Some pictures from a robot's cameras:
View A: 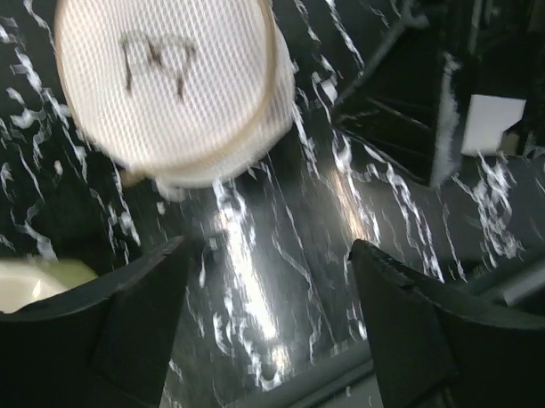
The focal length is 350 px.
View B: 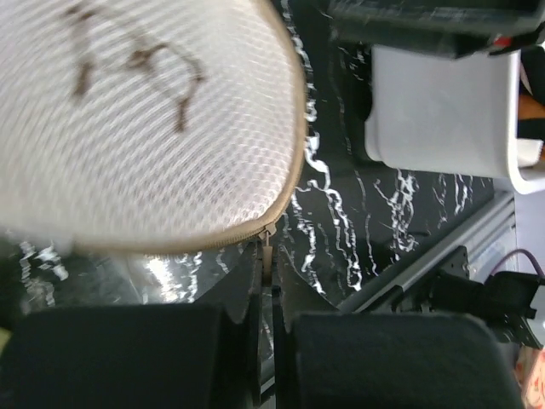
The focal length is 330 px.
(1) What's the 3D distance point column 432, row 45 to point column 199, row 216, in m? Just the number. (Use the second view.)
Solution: 0.176
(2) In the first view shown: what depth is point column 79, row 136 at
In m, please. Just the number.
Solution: 0.300
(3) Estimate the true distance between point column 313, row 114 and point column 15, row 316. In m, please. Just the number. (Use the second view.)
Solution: 0.312
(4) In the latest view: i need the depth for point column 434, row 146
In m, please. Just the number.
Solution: 0.308
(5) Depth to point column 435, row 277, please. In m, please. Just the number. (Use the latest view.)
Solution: 0.511
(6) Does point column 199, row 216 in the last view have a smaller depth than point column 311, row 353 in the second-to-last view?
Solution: yes
